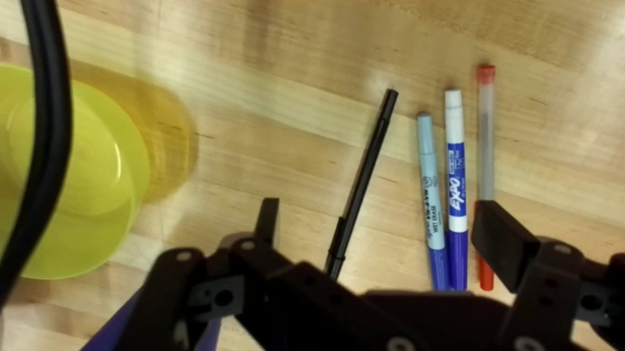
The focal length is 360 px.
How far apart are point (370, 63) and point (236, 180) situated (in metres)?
0.112

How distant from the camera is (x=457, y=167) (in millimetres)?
216

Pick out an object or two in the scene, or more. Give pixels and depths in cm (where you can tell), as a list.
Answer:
- red pen (487, 121): 21.7 cm
- black cable (49, 121)
- light-blue marker (429, 170): 21.8 cm
- black pen (366, 170): 22.4 cm
- blue-and-white marker (456, 180): 21.9 cm

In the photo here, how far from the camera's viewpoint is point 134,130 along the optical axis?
21.2cm

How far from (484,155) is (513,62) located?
0.056 meters

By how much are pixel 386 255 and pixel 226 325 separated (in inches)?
5.27

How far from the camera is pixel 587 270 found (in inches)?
4.44

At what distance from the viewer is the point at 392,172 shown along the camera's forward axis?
0.230 meters

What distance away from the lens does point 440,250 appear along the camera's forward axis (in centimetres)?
24.0

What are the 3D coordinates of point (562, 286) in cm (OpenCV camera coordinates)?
(6.3, 2.8, 9.1)

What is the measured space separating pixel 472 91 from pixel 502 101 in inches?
0.76

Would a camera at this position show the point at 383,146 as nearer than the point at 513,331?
No

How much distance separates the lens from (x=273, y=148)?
0.227 m

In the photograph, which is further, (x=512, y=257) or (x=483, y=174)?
(x=483, y=174)

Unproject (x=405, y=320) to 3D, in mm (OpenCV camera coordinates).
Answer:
(22, 35, 86)

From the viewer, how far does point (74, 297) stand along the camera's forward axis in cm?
27.1

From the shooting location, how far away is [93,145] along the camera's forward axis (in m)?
0.226

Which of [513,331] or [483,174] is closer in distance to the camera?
[513,331]
